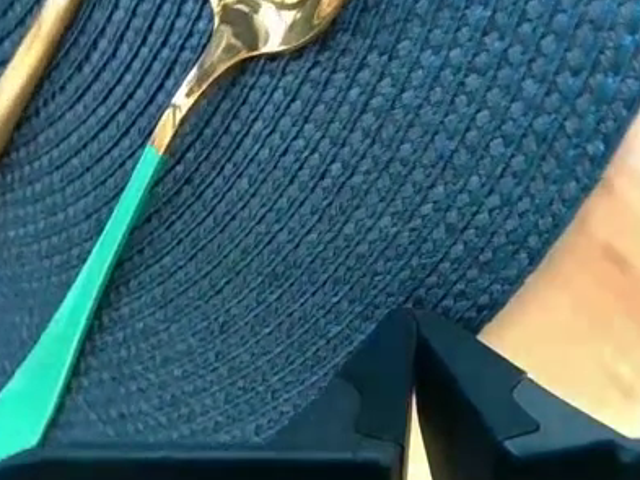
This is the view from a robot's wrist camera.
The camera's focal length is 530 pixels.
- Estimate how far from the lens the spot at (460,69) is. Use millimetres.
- Its depth is about 95 millimetres.
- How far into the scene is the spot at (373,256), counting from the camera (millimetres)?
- 106 millimetres, roughly.
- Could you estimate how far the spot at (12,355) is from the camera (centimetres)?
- Around 15.4 centimetres.
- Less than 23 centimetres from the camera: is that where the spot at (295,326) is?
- yes
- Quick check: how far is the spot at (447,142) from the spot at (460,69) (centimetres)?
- Roughly 1.3 centimetres.
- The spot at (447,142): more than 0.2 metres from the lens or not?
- no
